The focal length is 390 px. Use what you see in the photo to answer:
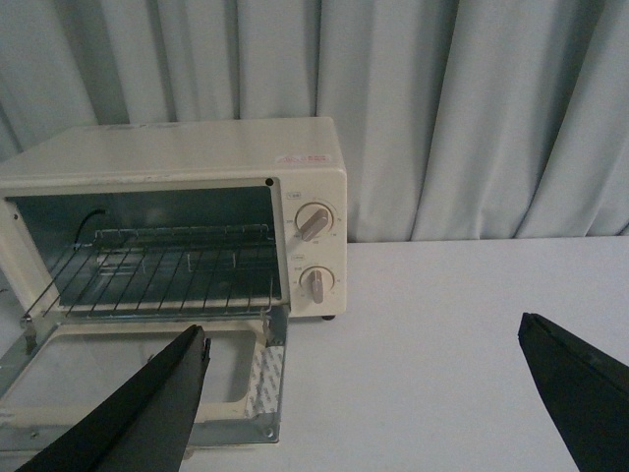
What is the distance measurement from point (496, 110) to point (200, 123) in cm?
38.3

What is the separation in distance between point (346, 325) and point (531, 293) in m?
0.26

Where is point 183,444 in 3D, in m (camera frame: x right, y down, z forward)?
(-0.029, 0.046, 0.087)

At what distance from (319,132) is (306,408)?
0.30 meters

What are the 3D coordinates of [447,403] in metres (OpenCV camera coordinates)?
(0.128, 0.158, 0.377)

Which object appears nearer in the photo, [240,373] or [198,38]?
[240,373]

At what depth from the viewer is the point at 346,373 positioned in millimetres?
410

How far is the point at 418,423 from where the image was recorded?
0.36m

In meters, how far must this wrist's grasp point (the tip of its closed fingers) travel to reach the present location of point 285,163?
0.28

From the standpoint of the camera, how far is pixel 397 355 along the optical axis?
0.43m

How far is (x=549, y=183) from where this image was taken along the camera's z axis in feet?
1.84

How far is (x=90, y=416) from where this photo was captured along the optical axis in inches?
2.71

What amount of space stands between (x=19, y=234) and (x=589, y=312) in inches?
25.40

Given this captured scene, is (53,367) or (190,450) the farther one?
(53,367)

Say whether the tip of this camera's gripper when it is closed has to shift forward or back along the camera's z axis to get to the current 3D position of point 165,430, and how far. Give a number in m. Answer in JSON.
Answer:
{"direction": "back", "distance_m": 0.021}

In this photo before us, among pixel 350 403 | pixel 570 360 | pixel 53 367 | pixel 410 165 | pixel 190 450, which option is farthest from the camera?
pixel 410 165

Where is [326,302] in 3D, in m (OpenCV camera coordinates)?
(0.013, 0.068, 0.431)

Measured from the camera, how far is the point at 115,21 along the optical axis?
0.45 m

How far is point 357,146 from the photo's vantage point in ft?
1.76

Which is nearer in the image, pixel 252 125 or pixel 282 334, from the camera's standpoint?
pixel 282 334

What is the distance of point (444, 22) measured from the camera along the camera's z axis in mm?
460

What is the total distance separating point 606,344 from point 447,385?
0.663 feet

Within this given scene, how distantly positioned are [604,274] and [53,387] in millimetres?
699

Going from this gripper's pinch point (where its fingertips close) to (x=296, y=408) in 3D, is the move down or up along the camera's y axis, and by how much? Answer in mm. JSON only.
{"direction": "down", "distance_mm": 139}

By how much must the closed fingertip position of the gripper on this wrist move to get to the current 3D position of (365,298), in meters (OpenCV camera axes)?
(0.058, 0.053, 0.414)

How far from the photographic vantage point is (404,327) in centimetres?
46.5

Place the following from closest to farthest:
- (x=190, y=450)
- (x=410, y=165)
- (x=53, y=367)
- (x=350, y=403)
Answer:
1. (x=190, y=450)
2. (x=350, y=403)
3. (x=53, y=367)
4. (x=410, y=165)
